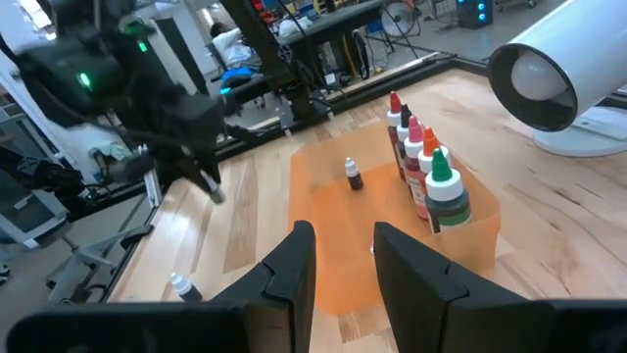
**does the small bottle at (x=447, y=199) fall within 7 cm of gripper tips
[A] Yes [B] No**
B

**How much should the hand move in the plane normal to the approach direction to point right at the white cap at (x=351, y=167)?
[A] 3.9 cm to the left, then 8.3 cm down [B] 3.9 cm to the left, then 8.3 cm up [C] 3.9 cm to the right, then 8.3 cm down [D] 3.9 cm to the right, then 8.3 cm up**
C

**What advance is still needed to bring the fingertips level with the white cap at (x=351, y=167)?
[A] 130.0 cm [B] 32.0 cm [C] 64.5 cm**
B

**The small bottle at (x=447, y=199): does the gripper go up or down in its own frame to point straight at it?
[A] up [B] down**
B

